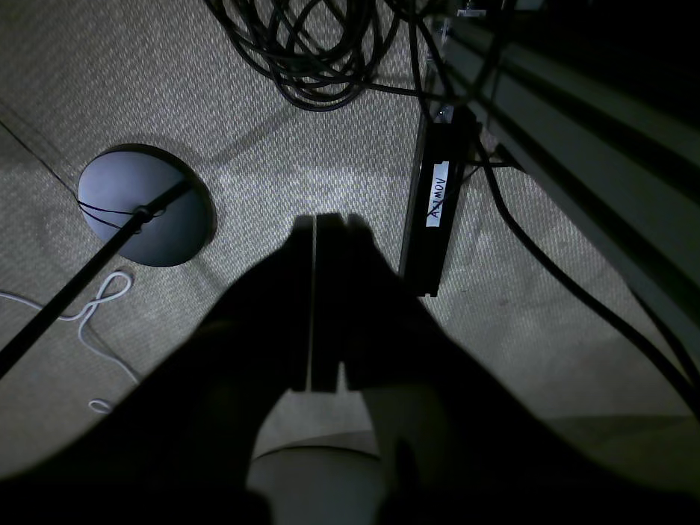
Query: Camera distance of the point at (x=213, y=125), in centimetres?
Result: ~35.9 centimeters.
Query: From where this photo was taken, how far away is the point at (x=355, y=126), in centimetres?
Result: ~35.5 centimeters.
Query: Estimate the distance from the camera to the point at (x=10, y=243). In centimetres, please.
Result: ~44.6 centimeters.
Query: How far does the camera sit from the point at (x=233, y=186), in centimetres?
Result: ~39.0 centimeters.
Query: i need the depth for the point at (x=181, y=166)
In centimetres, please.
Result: ~37.9 centimeters.
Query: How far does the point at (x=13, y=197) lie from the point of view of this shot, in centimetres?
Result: ~41.2 centimeters.
